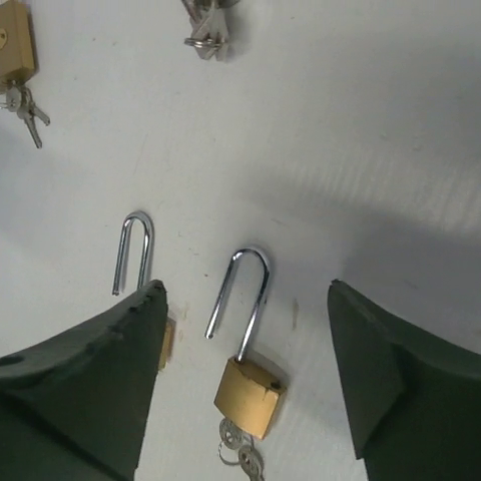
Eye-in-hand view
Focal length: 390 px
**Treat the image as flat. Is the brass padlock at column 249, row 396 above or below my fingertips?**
below

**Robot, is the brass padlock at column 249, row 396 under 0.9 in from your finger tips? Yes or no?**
no

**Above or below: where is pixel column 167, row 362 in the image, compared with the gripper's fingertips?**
below

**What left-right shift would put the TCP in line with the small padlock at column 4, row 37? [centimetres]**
left 16.4 cm

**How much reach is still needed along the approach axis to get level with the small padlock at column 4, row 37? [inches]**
7.4 in

